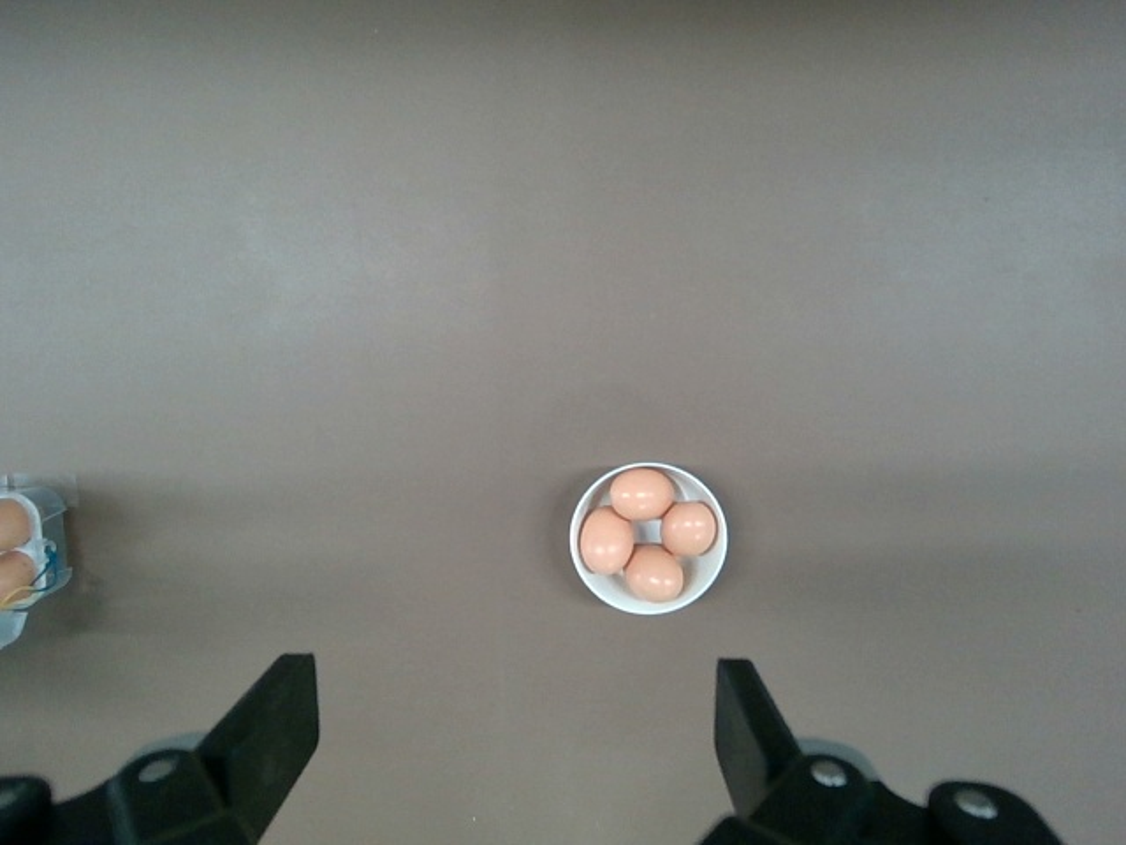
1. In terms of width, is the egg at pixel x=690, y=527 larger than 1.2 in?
Yes.
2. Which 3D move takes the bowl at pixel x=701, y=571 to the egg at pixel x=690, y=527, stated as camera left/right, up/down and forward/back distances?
0.4 in left, 1.4 in up, 0.5 in back.
